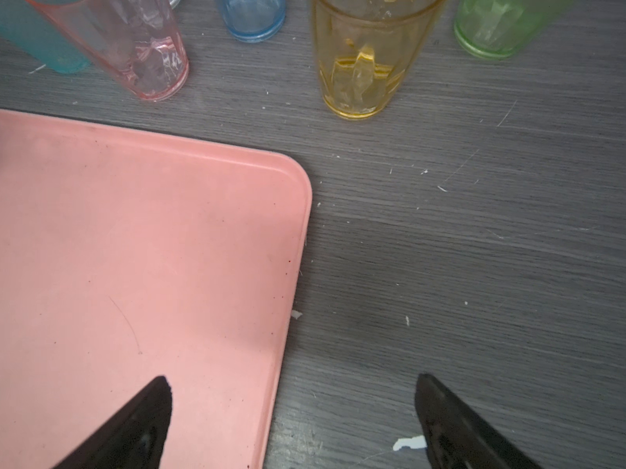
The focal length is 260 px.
On the screen, to get to the salmon-pink tray at (118, 255), which vertical direction does the short pink faceted tumbler at (126, 33) need to take? Answer in JSON. -> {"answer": "down"}
In the picture, does the salmon-pink tray at (118, 255) sit to the left or to the right of the jaws of the gripper? Answer in JSON. -> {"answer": "left"}
which direction should the gripper slide sideways so it gets farther from the short pink faceted tumbler at (126, 33)? Answer in JSON. -> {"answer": "right"}
